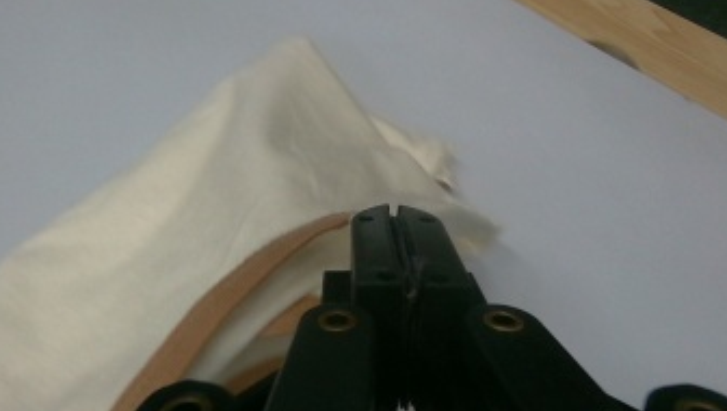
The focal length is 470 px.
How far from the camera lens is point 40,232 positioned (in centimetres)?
19.0

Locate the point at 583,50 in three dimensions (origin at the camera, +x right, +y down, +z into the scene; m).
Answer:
(0.125, -0.088, 0.276)

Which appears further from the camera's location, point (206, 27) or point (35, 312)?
point (206, 27)

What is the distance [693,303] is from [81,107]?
0.291 m

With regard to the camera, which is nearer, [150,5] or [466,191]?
[466,191]

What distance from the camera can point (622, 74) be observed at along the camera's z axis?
10.61 inches

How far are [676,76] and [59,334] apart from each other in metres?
0.361

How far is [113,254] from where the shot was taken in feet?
0.613

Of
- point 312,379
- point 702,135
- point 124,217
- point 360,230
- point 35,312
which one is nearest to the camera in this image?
point 312,379

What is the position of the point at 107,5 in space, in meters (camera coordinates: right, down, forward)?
(-0.145, -0.113, 0.263)

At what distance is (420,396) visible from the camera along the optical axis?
0.266ft

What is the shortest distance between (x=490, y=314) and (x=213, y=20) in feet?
0.808

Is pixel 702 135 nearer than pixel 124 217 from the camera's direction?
No

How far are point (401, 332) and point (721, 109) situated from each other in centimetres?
30.7

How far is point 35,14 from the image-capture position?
25.5 cm

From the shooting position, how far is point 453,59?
26.2 cm

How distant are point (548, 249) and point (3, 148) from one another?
9.85 inches

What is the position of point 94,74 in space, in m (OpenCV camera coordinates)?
(-0.138, -0.067, 0.236)

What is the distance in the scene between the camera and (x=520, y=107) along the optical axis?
0.249 meters

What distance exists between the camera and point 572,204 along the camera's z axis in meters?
0.220

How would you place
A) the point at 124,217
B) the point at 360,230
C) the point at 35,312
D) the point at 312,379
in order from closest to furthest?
1. the point at 312,379
2. the point at 360,230
3. the point at 35,312
4. the point at 124,217

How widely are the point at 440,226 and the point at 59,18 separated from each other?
0.850ft

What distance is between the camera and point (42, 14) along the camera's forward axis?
255 mm
